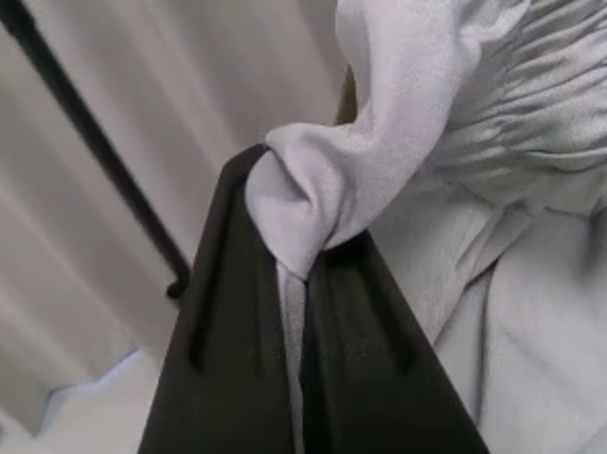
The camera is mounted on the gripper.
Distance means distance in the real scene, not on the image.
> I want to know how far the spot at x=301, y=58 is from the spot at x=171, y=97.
0.26m
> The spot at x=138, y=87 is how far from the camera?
1.22m
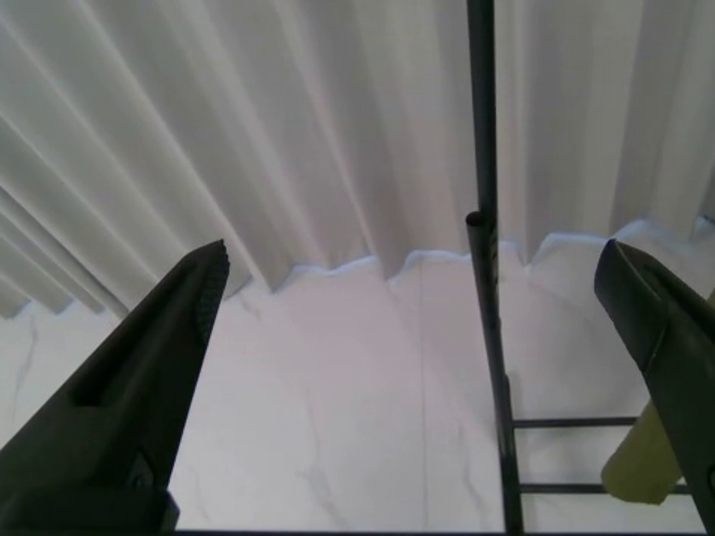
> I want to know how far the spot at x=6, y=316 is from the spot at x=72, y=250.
0.61m
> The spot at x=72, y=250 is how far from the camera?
1.41m
